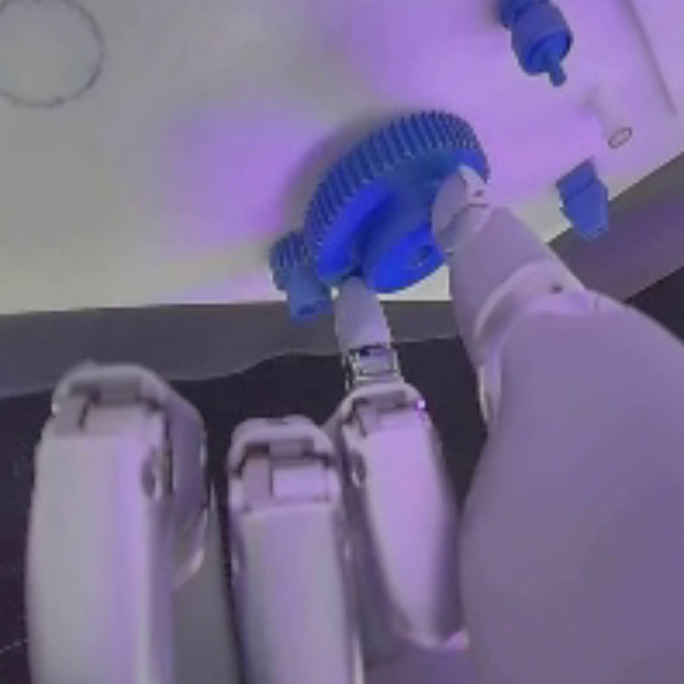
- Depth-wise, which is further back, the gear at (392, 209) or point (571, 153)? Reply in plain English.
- Between the gear at (392, 209) and point (571, 153), the more distant from the lens is point (571, 153).
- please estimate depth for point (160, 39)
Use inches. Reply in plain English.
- The z-distance from the camera to point (160, 39) is 3.4 in.
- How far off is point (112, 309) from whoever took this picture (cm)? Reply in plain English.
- Relative to the camera, point (112, 309) sits at a depth of 17.0 cm.
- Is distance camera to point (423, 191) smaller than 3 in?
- nope
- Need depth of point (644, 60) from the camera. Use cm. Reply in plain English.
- From where the picture was taken, point (644, 60) is about 12.4 cm away.
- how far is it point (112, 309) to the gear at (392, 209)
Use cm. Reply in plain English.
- Point (112, 309) and the gear at (392, 209) are 10.9 cm apart.
